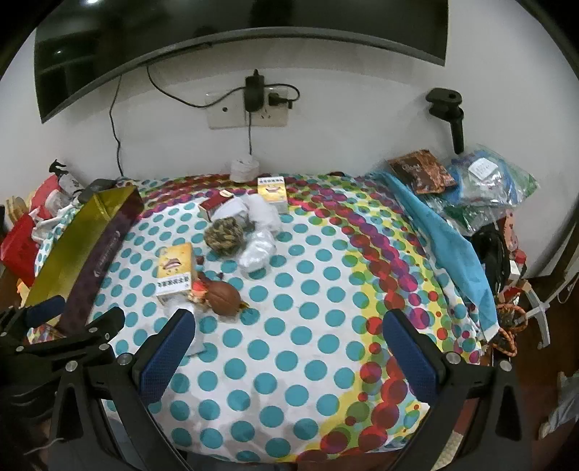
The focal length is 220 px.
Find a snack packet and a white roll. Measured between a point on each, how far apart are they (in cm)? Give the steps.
Snack packet: pixel (422, 172), depth ≈ 39.1 cm
White roll: pixel (244, 169), depth ≈ 44.2 cm
Difference in the image plane ≈ 37.3 cm
Depth difference = 44.2 - 39.1 = 5.1 cm
Total distance = sqrt(difference in the image plane^2 + depth difference^2) = sqrt(37.3^2 + 5.1^2) = 37.6 cm
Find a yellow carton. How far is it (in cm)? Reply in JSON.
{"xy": [176, 268], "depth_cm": 26.8}
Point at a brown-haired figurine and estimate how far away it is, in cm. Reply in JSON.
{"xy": [221, 295], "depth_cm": 23.2}
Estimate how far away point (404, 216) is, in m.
0.396
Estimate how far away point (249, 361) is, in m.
0.217
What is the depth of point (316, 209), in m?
0.403
